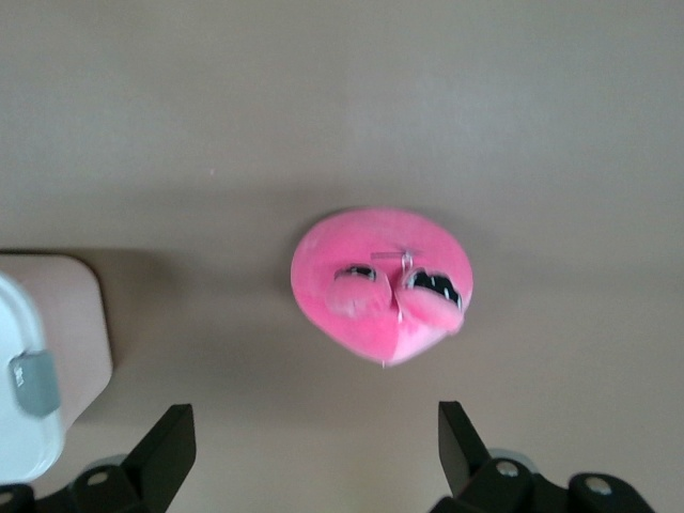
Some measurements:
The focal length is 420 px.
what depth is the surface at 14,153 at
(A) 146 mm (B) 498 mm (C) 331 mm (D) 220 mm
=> B
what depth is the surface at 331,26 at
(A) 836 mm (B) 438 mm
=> B
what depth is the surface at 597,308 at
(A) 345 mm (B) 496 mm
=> B
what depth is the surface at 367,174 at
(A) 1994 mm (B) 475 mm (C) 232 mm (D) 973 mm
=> B
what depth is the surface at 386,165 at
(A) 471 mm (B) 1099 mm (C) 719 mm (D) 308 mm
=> A
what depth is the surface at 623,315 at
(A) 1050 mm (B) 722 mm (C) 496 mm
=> C
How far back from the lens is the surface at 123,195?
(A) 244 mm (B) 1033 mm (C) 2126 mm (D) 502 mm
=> D
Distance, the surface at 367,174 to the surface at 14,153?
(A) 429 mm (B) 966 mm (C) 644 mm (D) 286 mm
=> A
